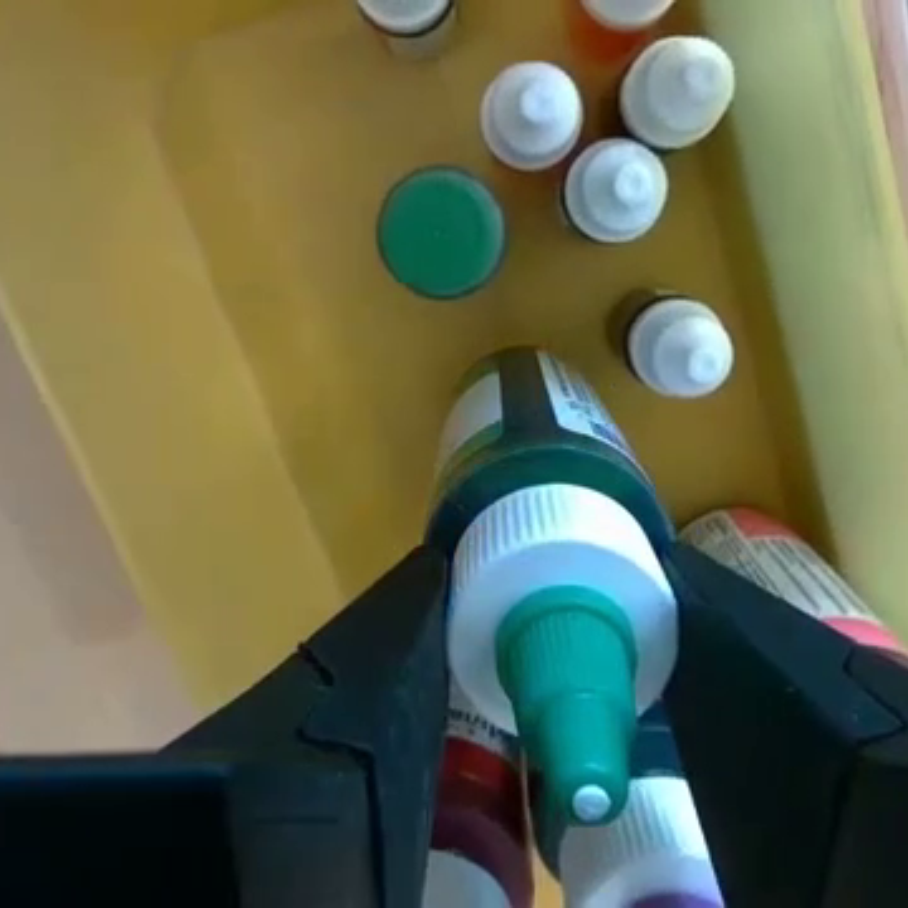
**Question:** How wide is the green pointed cap seen at column 563, row 641 where the fingers would close on it?
**Answer:** 0.5 inches

**Question:** How wide is the small bottle seen at column 614, row 190 where the fingers would close on it?
**Answer:** 0.7 inches

**Question:** How far back from the lens is the yellow tray?
1) 12.0 inches
2) 3.9 inches
3) 6.8 inches
**Answer:** 3

**Question:** Estimate the camera's range to the small bottle seen at column 614, row 190.
1) 3.1 inches
2) 8.9 inches
3) 5.3 inches
4) 15.0 inches
**Answer:** 3

